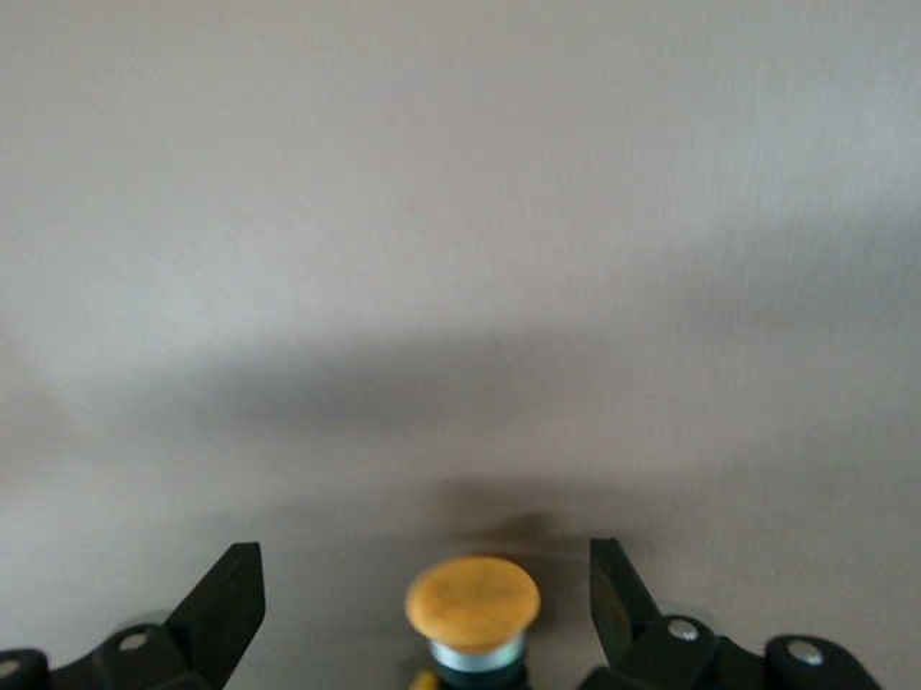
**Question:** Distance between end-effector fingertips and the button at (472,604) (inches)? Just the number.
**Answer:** 0.9

